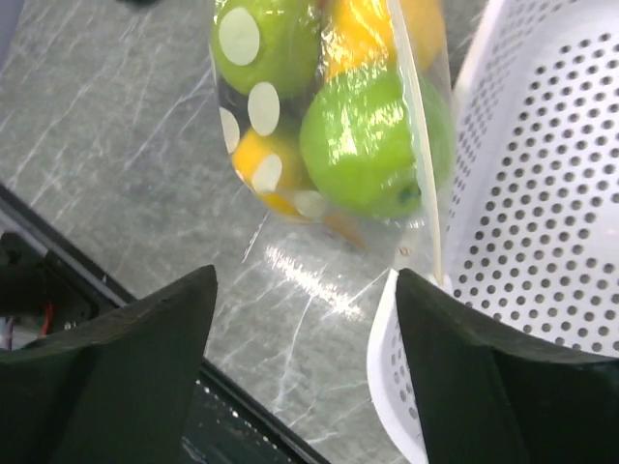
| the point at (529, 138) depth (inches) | 11 |
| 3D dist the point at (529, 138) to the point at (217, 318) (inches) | 13 |
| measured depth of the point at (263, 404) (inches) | 14 |
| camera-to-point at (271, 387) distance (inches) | 14 |
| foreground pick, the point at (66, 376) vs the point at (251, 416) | point at (66, 376) |
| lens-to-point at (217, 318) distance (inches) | 15 |
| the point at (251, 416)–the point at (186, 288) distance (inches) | 11 |
